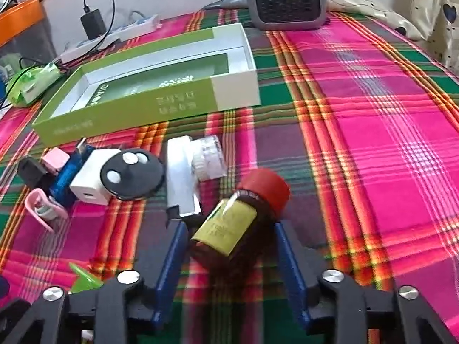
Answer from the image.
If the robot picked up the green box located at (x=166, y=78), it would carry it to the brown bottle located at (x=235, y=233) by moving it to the right in the frame.
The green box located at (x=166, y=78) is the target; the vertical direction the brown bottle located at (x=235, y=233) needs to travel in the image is up.
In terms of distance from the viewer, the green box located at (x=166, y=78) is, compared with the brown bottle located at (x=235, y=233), farther.
